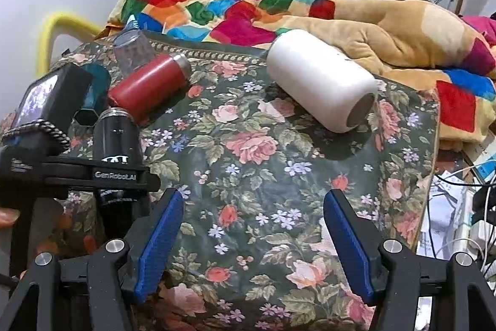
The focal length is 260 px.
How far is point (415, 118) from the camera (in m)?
0.370
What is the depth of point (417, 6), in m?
0.518
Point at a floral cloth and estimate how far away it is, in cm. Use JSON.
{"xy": [272, 188], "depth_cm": 27.3}
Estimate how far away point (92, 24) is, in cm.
130.1
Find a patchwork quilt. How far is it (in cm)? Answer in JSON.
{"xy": [242, 6], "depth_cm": 71.0}
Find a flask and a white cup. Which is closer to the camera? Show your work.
Flask: at (119, 141), depth ≈ 24.8 cm
White cup: at (323, 82), depth ≈ 27.4 cm
Compare the depths: 24.8 < 27.4
Closer: flask
